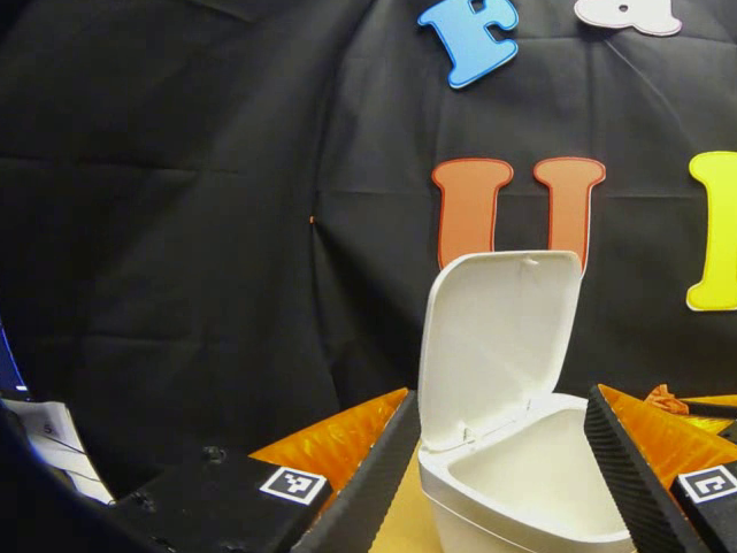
Operator: More than 15 cm between the camera and pixel (x=478, y=379)? Return JSON.
Robot: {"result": true}
Operator: I'd like the distance from the camera to pixel (x=619, y=144). I need it in cm. Return JSON.
Robot: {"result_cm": 47.4}
Operator: From this vantage point, how far off is pixel (x=320, y=360)? I need it in cm. Return JSON.
Robot: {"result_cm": 76.3}
Operator: What's farther from the viewpoint: pixel (x=448, y=244) or pixel (x=504, y=457)? Return JSON.
Robot: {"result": "pixel (x=448, y=244)"}
Operator: Is the camera closer to pixel (x=558, y=156) than to pixel (x=269, y=281)? Return JSON.
Robot: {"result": true}
Operator: Measure how far pixel (x=558, y=156) and pixel (x=504, y=457) are from each other. I need it in cm. Return JSON.
Robot: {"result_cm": 54.2}
